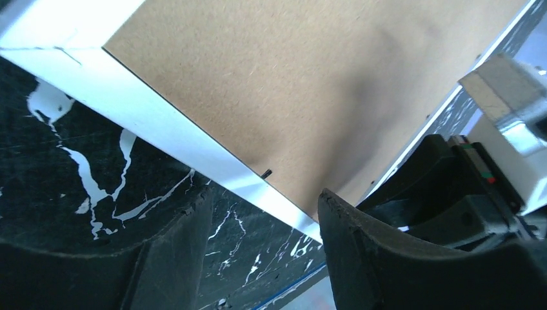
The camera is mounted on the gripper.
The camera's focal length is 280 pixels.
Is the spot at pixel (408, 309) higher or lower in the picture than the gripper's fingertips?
lower
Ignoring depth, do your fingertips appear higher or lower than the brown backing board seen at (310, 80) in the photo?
lower
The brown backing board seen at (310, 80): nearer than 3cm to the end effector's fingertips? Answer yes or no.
no
